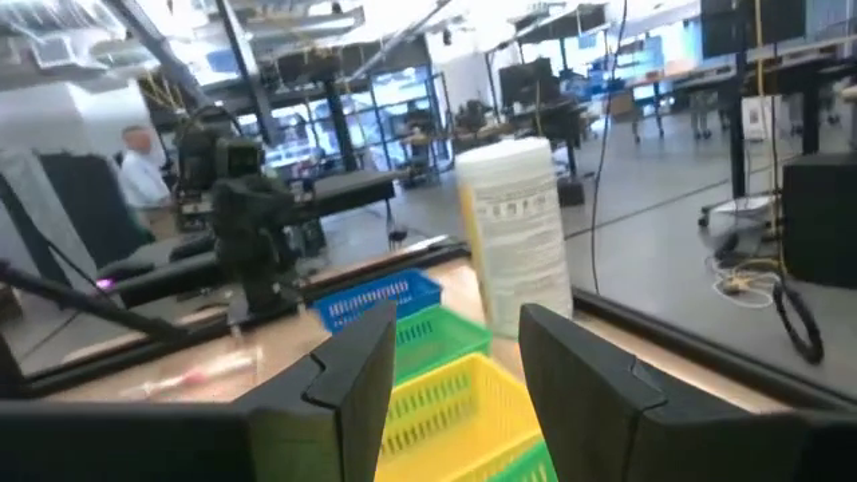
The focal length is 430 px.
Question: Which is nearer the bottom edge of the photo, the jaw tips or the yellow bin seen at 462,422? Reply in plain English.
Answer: The yellow bin seen at 462,422 is nearer the bottom of the photo than the jaw tips.

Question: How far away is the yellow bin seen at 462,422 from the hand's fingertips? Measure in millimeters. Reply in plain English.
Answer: Measured at the fingertips, my distance to the yellow bin seen at 462,422 is 288mm.

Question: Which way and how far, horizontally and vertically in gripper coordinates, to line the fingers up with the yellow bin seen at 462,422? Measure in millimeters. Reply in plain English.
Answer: The sideways and vertical offset from the gripper's axis to the yellow bin seen at 462,422 is 21mm to the right and 214mm down.

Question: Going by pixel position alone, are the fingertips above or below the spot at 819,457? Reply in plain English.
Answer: The fingertips appear above the spot at 819,457 in the image.

